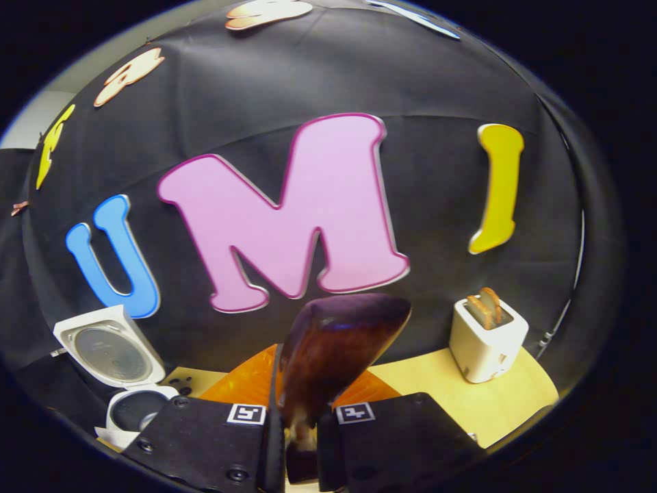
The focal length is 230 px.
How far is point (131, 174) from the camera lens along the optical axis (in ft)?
0.785

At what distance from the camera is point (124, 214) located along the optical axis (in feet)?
0.853

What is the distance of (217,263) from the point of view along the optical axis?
1.023 ft

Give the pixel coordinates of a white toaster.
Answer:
(487, 342)

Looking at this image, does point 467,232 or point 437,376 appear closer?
point 467,232

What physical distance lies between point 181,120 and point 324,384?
385 millimetres

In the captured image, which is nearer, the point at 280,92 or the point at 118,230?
the point at 280,92

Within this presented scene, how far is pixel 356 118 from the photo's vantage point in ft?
0.850

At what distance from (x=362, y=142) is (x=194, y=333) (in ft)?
1.711

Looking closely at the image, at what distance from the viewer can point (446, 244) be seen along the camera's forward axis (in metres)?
0.358

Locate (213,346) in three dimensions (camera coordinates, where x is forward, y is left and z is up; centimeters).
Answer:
(40.0, 25.2, -26.1)

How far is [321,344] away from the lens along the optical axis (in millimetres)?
59

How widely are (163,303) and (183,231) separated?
0.197 meters

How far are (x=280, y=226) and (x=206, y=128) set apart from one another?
203mm

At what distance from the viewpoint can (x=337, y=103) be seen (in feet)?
0.821

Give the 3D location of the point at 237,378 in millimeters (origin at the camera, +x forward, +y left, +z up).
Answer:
(83, 42, -75)

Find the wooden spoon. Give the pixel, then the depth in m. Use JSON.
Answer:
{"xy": [331, 349], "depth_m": 0.059}

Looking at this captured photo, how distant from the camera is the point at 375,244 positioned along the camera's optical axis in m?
0.327

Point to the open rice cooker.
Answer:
(122, 383)

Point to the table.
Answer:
(509, 404)

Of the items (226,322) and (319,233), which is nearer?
(319,233)
